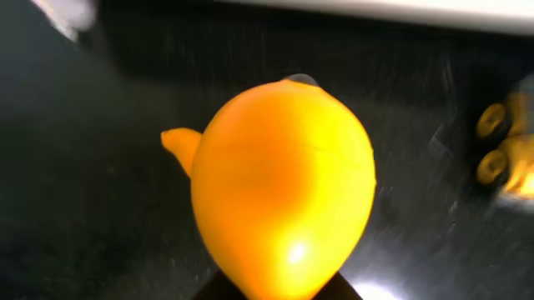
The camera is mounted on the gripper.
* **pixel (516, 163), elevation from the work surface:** 4 cm
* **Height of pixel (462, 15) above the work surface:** 9 cm
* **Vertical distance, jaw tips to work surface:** 15 cm
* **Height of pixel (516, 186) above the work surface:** 3 cm
